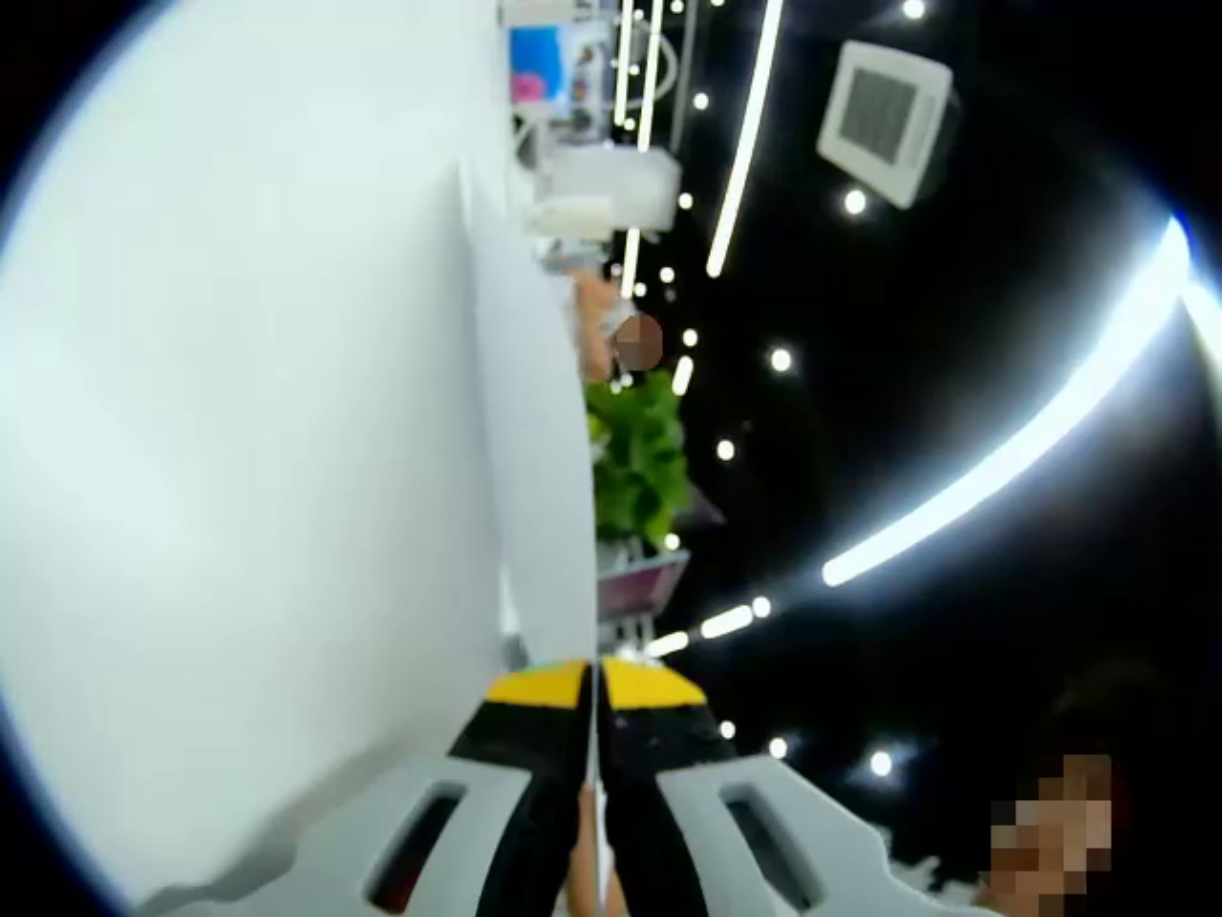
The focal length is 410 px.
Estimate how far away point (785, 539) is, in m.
3.549
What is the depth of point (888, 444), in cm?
227.5
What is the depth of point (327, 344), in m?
0.064
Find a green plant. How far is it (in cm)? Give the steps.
Pixel: (642, 488)
Endpoints: (632, 386), (645, 541)
Size in pixels = √((645 - 632)² + (541 - 386)²) = 156 px
Actual size ≈ 27.2 cm
Distance = focal length × actual size / size in pixels = 410 × 27.2 / 156 = 71.5 cm
